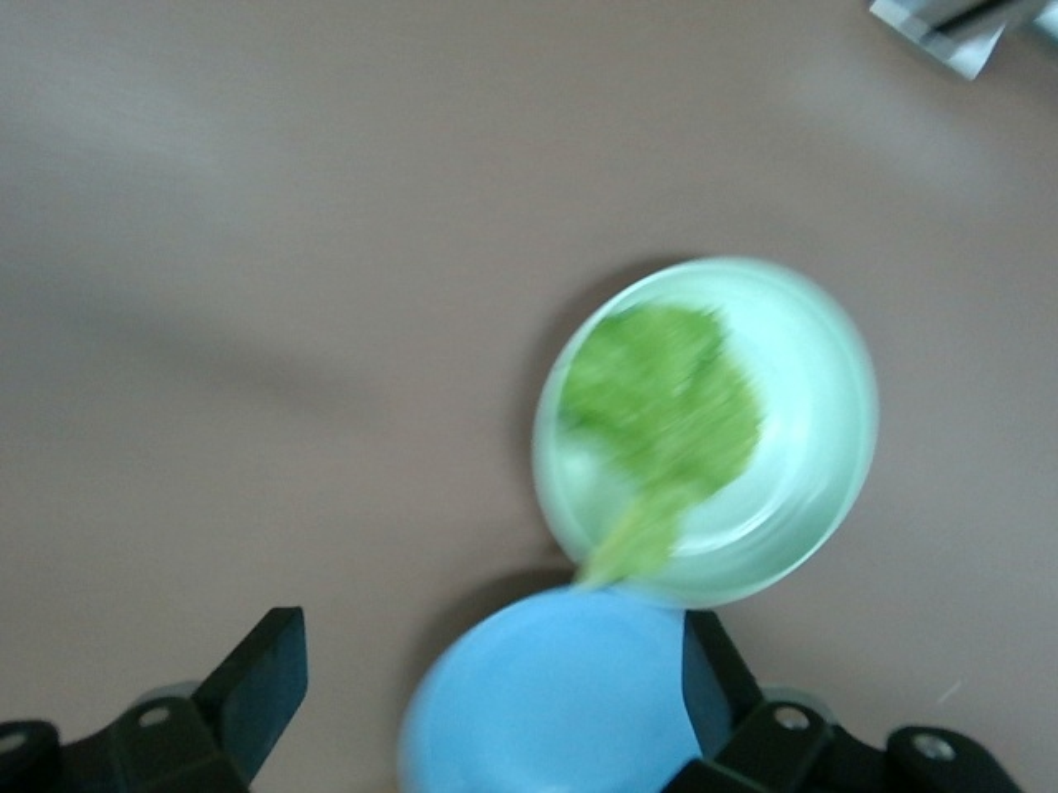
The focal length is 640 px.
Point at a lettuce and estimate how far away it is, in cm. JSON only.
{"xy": [662, 405], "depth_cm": 35.3}
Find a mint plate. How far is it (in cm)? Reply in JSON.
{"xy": [820, 380], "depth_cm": 37.7}
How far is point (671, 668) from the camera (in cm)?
39.2
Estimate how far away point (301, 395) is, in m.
0.348
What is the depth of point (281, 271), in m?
0.336
